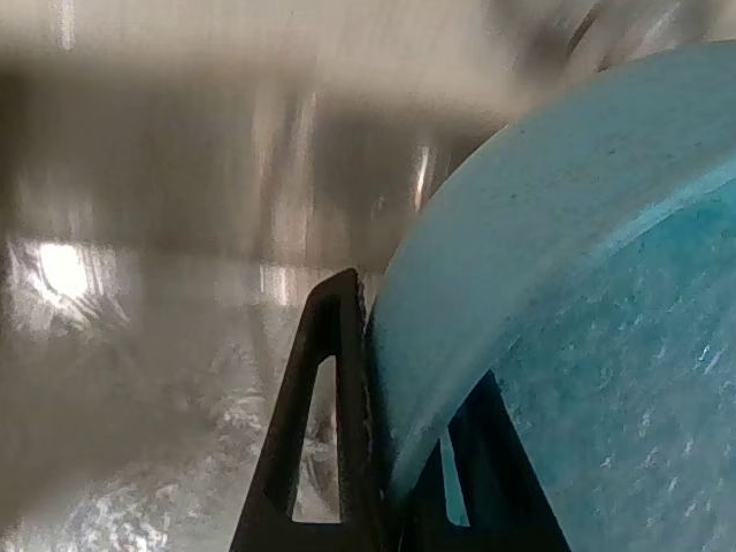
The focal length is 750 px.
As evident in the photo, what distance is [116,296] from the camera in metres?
0.483

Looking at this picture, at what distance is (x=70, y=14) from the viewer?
0.869 ft

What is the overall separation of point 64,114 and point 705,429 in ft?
0.825

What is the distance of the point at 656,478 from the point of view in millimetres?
154

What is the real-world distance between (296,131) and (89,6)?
0.299ft

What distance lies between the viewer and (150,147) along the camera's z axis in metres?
0.330

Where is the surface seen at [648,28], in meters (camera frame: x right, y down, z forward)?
(0.124, -0.110, 0.356)

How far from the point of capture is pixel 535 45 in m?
0.338

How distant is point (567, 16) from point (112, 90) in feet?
0.656

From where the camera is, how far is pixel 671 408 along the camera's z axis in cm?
15.3

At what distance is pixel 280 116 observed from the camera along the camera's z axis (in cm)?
30.1

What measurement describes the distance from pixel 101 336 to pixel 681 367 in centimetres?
39.8

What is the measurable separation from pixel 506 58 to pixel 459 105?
35mm

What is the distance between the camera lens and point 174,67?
275mm

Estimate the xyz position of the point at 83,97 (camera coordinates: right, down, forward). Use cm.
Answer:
(-11.0, -6.9, 28.5)

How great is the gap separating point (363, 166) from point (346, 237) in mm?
69

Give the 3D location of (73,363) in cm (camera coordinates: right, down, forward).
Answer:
(-19.0, 5.6, 46.4)

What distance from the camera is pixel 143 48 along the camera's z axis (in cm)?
27.2
